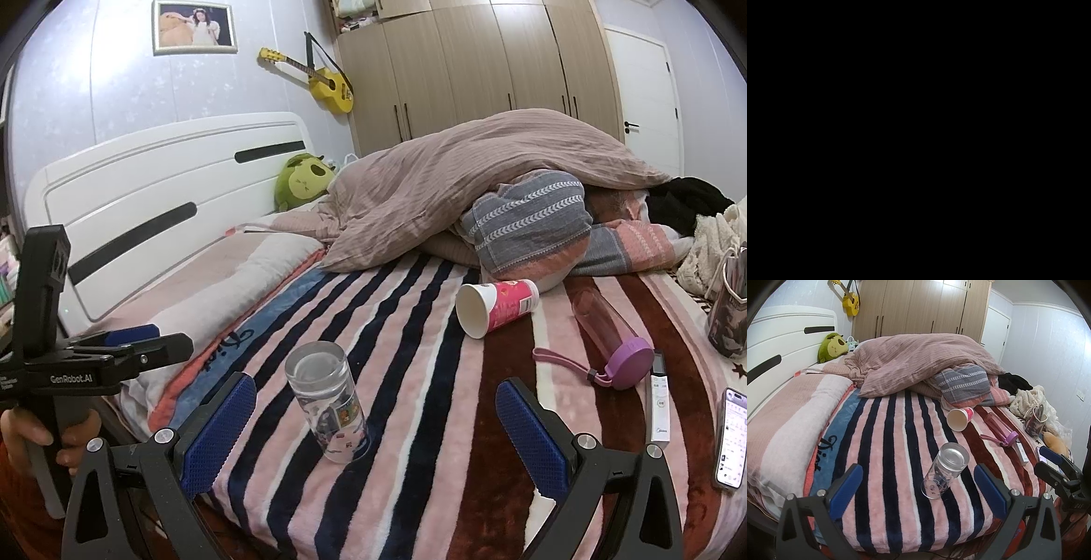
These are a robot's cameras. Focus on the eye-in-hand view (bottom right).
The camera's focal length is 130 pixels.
Prompt: Looking at this photo, what's the depth of the heaped duvet @ (919,364)? Reply in plain English.
Response: The scene depth at the heaped duvet @ (919,364) is 58.5 cm.

Prompt: Need to know the nearer one: the surface at (919,409) or the surface at (976,490). Reply in plain English.
Response: In this photo, of the surface at (919,409) and the surface at (976,490), the one closer to the camera is the surface at (976,490).

Prompt: Looking at this photo, what's the depth of the pink paper cup @ (959,419)? Reply in plain English.
Response: The range from the camera to the pink paper cup @ (959,419) is 45.3 cm.

Prompt: Guess how far the surface at (876,456) is from the lens. Reply in plain English.
Response: The scene depth at the surface at (876,456) is 34.0 cm.

Prompt: I want to know how far the surface at (964,320) is from the camera. Reply in plain English.
Response: The photo places the surface at (964,320) at a depth of 157.7 cm.

